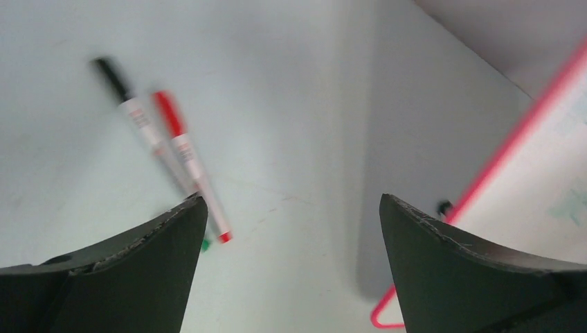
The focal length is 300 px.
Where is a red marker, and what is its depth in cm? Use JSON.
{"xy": [162, 96], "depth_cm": 25.5}
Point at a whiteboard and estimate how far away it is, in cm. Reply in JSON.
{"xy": [520, 208], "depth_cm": 25.3}
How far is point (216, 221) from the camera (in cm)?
25.4
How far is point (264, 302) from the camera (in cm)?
26.4
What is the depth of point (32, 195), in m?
0.205
